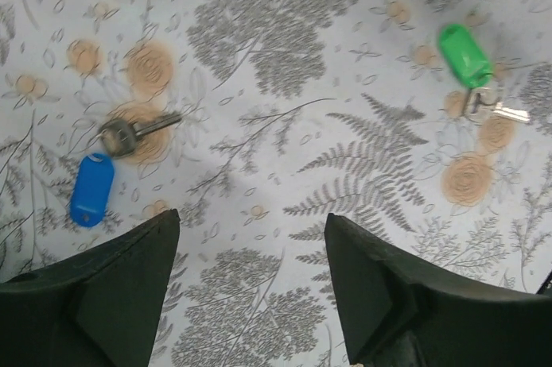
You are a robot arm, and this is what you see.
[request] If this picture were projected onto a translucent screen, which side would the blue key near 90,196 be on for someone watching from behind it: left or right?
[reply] right
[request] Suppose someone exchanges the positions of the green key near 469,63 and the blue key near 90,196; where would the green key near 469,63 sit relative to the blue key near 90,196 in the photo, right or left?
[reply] left
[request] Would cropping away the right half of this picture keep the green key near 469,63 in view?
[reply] no
